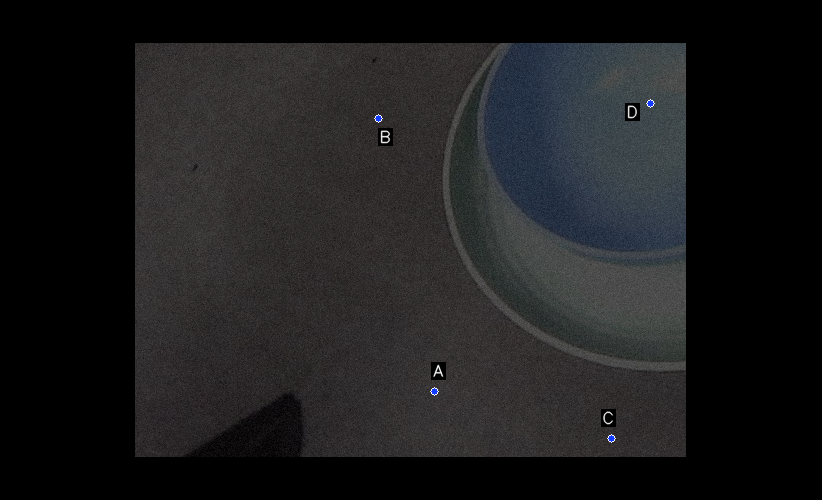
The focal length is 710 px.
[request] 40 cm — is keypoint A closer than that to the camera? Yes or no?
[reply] yes
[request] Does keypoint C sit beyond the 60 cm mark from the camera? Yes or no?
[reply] no
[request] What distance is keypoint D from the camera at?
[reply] 34.8 cm
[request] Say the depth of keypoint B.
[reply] 40.3 cm
